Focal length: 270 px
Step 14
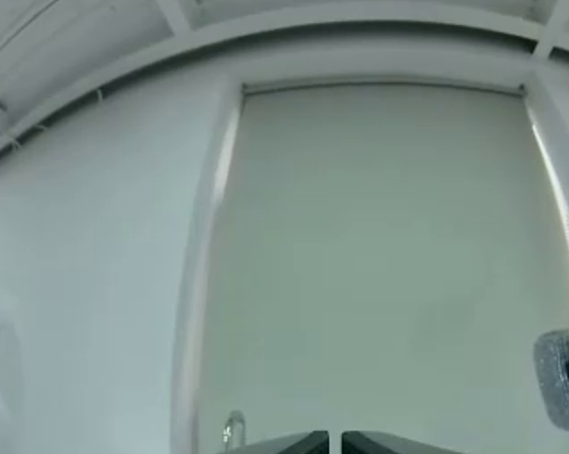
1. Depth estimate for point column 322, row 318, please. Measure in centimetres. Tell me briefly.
That's 84.3 cm.
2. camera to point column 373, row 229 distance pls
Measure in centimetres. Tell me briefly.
I'd say 96.3 cm.
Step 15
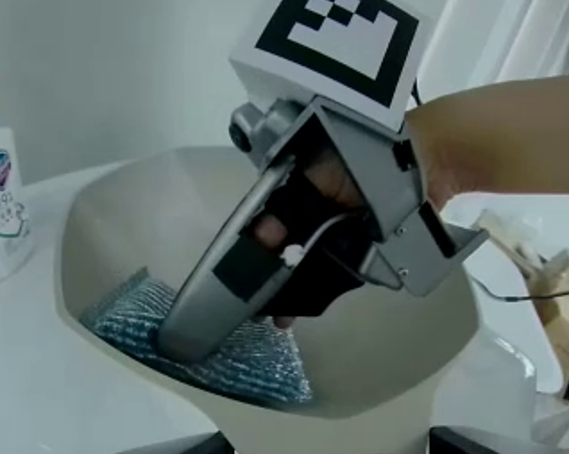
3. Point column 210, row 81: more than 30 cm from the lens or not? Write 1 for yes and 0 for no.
1
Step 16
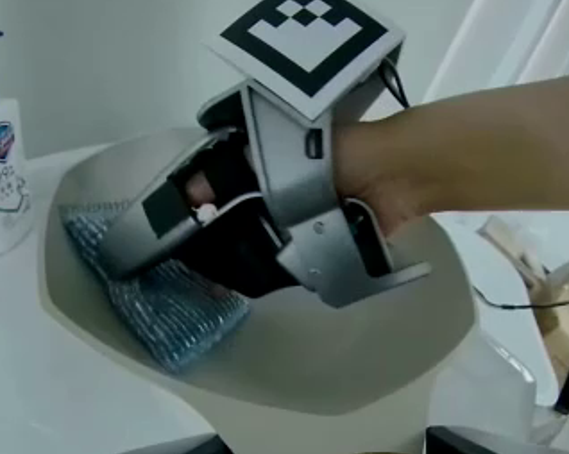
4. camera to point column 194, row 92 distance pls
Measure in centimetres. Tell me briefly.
That's 46.6 cm.
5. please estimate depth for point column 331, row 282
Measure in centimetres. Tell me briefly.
The camera is 12.8 cm from point column 331, row 282.
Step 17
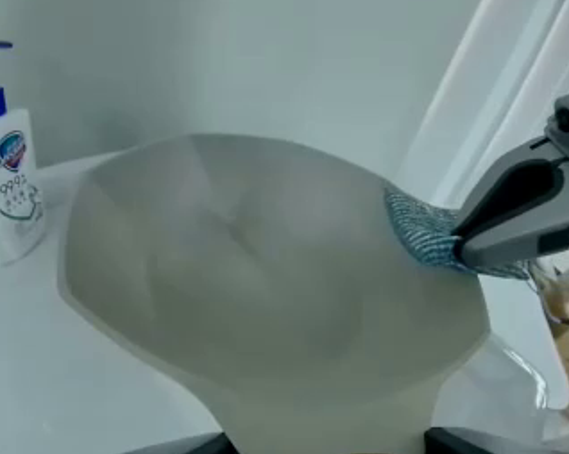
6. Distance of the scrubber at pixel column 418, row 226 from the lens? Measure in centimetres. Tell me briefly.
Looks like 18.6 cm.
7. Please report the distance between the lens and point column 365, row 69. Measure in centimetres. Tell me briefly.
It's roughly 63.6 cm from the lens.
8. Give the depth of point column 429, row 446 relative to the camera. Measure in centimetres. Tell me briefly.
About 6.9 cm from the camera.
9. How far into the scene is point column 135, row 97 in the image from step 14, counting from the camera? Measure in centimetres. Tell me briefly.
It's roughly 153.1 cm from the lens.
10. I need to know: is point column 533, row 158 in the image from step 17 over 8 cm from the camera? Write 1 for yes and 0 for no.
1
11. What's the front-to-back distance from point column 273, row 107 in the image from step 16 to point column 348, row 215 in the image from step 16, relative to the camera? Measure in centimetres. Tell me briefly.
2.7 cm behind.
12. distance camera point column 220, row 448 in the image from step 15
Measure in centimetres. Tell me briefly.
Roughly 4.9 cm.
